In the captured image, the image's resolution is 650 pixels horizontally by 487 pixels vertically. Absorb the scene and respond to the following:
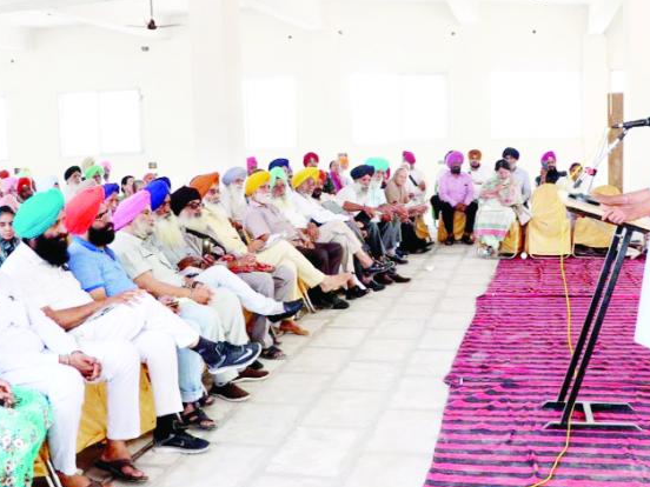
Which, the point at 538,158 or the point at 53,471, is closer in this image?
the point at 53,471

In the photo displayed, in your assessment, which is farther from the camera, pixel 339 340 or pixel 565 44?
pixel 565 44

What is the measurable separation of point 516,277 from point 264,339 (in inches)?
126

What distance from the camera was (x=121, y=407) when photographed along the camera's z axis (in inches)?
123

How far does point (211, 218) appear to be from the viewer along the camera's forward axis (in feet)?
17.5

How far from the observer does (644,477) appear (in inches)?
113

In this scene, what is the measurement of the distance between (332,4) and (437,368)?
30.6ft

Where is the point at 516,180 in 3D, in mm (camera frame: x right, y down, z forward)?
(2034, -670, 8804)

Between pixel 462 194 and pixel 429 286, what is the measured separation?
108 inches

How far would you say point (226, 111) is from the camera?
26.1 ft

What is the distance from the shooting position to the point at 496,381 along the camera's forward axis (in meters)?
4.04

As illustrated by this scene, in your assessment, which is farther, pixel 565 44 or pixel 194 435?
pixel 565 44

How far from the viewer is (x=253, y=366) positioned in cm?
441

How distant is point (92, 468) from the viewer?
10.4 feet

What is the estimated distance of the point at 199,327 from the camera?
3.79 metres

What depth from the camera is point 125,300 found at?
11.3 feet

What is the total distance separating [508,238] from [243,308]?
4553 millimetres

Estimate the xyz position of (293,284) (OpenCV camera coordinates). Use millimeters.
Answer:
(-202, 263, 5352)

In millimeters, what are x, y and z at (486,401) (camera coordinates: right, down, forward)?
(731, 715, 3742)

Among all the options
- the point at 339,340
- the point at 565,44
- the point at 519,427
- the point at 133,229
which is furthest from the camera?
the point at 565,44

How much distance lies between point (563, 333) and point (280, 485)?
258 cm

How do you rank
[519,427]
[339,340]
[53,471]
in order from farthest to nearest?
[339,340] → [519,427] → [53,471]

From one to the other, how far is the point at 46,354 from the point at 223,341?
104cm
